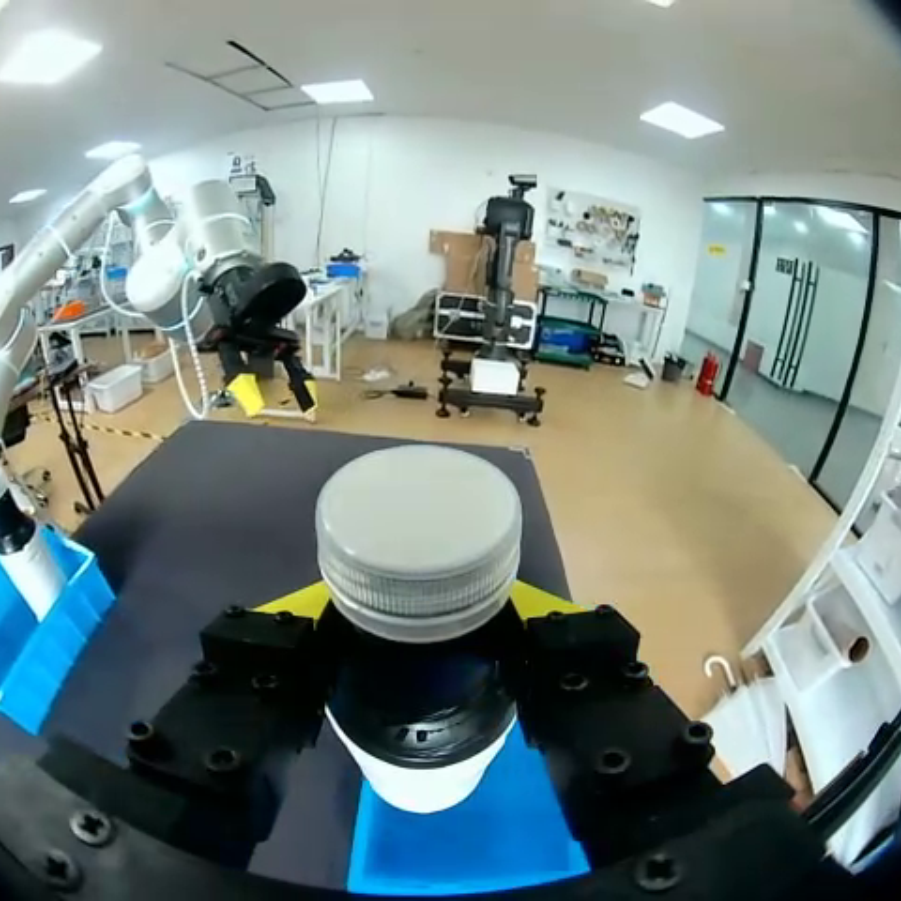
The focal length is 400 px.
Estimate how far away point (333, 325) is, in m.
3.05
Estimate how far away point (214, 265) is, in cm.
38.4
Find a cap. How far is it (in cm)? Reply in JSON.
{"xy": [381, 567], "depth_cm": 6.7}
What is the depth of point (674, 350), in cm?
427.7
